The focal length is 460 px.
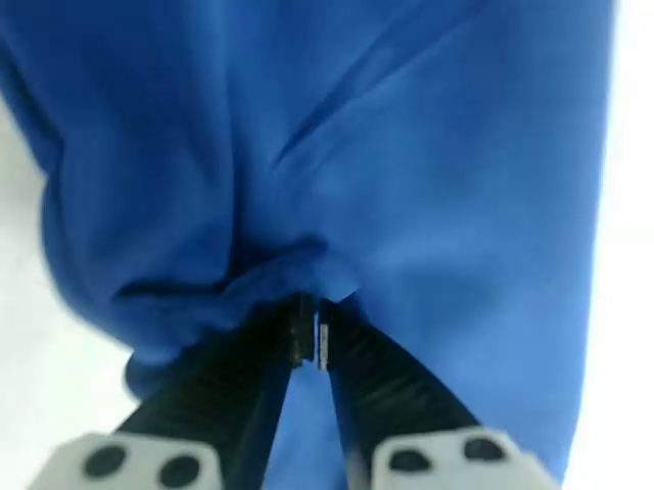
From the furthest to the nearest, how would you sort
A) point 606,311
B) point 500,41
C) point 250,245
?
point 606,311
point 250,245
point 500,41

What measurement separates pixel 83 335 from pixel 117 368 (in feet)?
0.049

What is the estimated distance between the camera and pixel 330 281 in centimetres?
12.7

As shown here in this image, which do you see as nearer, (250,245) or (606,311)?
(250,245)

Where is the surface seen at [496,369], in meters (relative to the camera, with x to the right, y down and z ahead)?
(0.048, 0.038, 0.141)

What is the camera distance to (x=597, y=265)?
0.457 ft

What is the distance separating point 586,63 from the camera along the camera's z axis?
0.108 metres

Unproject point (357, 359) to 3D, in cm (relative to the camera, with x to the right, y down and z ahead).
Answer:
(0.4, 2.6, 10.3)

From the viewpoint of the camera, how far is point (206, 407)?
87 millimetres

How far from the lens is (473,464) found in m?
0.071

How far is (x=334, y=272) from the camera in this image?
0.127 meters

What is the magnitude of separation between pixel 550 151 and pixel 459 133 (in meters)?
0.023

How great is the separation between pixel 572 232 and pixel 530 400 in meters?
0.057

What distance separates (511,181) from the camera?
0.391 ft

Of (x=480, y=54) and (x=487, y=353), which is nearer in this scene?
(x=480, y=54)

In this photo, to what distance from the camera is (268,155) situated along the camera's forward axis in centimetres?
11.8

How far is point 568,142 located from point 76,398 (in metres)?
0.169

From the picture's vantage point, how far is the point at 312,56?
0.357 ft

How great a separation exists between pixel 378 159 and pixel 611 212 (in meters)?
0.071

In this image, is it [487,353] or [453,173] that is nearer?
[453,173]

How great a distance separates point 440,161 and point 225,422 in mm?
79

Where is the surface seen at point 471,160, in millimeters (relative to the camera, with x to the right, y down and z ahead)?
(34, -22, 118)

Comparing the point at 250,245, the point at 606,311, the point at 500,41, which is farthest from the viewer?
the point at 606,311
